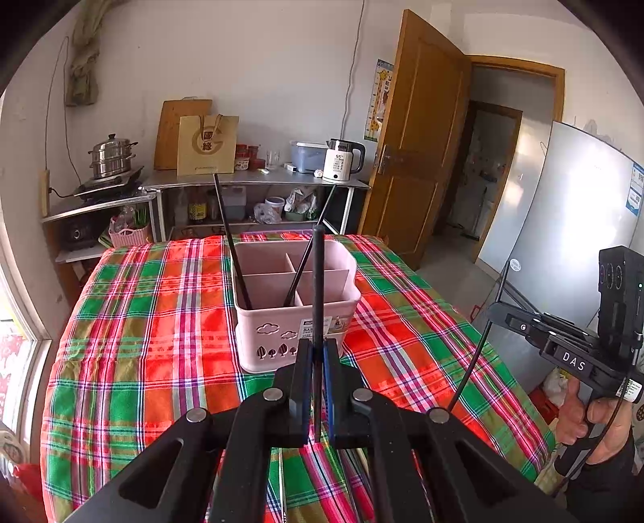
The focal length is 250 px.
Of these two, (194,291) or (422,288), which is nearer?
(194,291)

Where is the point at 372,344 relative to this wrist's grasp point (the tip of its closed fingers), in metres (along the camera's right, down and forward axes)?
(0.084, 0.064, 0.245)

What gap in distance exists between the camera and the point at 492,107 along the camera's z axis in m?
1.841

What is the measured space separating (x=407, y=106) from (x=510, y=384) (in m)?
1.454

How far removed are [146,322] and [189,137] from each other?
106.8 cm

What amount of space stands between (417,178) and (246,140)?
3.783ft

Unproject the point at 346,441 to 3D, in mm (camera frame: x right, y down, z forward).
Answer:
(9, 50, 66)

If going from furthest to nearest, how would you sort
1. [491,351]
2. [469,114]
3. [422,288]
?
[469,114] > [422,288] > [491,351]

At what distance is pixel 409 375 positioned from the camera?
336 mm

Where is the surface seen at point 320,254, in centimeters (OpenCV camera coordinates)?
(0.0, -1.2, 10.6)

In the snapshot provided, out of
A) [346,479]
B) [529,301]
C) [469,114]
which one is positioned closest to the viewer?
[346,479]

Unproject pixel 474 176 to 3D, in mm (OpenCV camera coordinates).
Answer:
(2338, -1576, 2939)

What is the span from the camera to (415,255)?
1991 mm

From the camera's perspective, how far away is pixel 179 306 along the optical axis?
1.218 ft

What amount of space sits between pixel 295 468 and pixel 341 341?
0.183 meters

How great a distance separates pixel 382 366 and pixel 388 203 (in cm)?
135.1

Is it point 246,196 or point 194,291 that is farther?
point 246,196

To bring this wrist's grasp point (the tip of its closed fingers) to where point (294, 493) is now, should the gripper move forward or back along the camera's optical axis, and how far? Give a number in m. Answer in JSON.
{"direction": "forward", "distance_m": 0.054}

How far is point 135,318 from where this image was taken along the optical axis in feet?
1.057

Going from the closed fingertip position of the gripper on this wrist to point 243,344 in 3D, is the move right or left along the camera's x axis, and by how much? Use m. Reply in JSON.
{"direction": "left", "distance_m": 0.092}

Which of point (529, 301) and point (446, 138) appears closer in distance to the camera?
point (529, 301)

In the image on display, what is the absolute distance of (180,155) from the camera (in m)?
0.986

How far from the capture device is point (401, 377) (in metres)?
0.334

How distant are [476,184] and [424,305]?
12.135 feet

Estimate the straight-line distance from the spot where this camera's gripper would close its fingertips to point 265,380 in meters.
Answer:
0.201

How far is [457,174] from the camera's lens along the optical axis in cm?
275.3

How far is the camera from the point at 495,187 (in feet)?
9.619
